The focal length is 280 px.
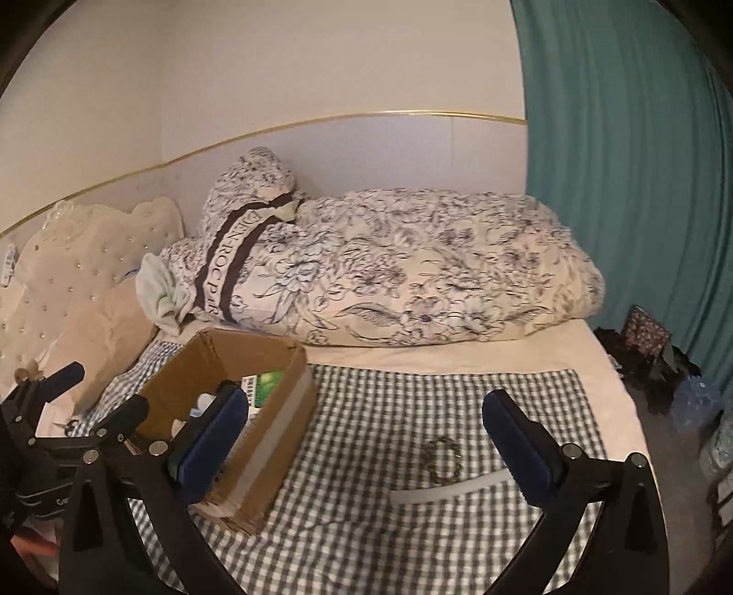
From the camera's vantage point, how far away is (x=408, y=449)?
403 mm

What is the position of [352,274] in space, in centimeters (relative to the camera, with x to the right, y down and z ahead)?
(-2.9, -7.2, 61.3)

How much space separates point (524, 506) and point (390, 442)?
0.240 meters

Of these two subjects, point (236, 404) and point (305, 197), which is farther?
point (305, 197)

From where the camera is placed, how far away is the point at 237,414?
0.096 meters

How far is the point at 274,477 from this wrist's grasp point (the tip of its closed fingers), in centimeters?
29.4

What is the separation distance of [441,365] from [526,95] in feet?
3.840

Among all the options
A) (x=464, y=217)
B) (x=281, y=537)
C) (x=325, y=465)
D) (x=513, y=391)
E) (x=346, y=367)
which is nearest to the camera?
(x=281, y=537)

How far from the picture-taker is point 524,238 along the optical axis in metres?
0.639

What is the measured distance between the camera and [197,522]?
271 millimetres

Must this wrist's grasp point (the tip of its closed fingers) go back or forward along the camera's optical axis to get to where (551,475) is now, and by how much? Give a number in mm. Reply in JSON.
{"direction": "back", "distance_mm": 73}

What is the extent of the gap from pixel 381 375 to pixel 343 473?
0.220m

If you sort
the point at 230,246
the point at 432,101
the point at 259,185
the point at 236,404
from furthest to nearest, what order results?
the point at 432,101, the point at 259,185, the point at 230,246, the point at 236,404

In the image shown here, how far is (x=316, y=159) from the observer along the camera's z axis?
3.841 ft

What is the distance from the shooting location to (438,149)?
103.3cm

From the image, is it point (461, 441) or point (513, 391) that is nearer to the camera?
point (461, 441)

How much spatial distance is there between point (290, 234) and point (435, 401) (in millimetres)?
528

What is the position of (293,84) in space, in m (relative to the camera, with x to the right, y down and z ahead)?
(-0.343, -1.050, 0.995)

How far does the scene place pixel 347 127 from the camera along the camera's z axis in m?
1.067

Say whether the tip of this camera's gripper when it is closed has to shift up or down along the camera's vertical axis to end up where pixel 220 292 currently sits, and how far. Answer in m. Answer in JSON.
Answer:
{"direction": "up", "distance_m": 0.074}

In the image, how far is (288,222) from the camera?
82.0 cm

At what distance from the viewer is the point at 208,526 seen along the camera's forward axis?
0.888 ft

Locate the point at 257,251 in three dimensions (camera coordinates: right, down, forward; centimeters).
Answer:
(-26.3, -13.7, 63.9)

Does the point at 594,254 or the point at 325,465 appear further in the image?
the point at 594,254

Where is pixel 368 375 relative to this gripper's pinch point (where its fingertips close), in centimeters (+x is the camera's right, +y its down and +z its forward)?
(0.3, 9.9, 42.4)

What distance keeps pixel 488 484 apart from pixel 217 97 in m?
1.877

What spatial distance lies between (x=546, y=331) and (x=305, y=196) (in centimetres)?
97.7
